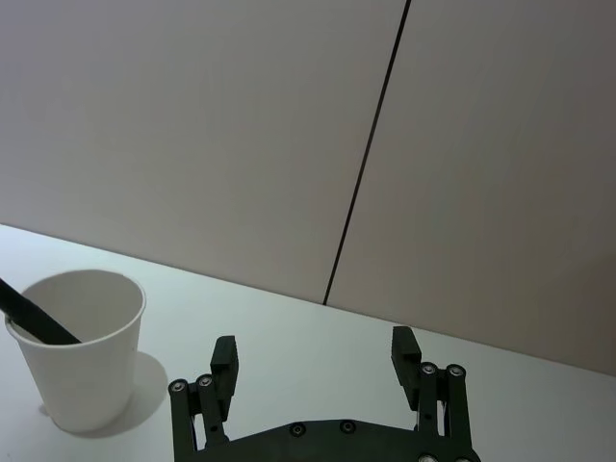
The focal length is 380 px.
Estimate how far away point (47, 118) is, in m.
0.437
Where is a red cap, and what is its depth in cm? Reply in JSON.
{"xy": [34, 319], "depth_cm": 25.0}
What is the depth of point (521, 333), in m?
0.470
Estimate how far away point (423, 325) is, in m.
0.489
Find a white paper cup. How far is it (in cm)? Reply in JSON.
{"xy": [81, 351], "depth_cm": 24.8}
